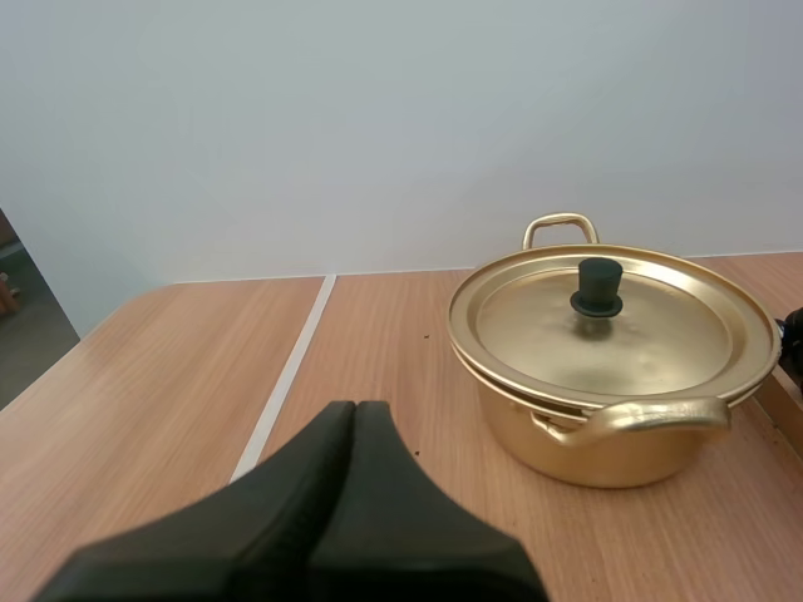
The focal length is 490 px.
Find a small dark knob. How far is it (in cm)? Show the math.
Pixel: (597, 300)
Edges: (597, 257), (597, 316)
Size in the image = 316 - 257 = 59 px
True size: about 3.3 cm
Distance from the camera = focal length * true size / size in the image = 490 * 3.3 / 59 = 27.4 cm
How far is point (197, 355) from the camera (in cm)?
40.8
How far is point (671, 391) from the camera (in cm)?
21.6
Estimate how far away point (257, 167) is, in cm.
45.7
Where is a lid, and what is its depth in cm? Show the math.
Pixel: (634, 322)
Edges: (475, 272), (751, 389)
Size in the image = sqrt((751 - 475)^2 + (389 - 272)^2) = 300 px
True size: about 16.8 cm
Distance from the camera = focal length * true size / size in the image = 490 * 16.8 / 300 = 27.4 cm
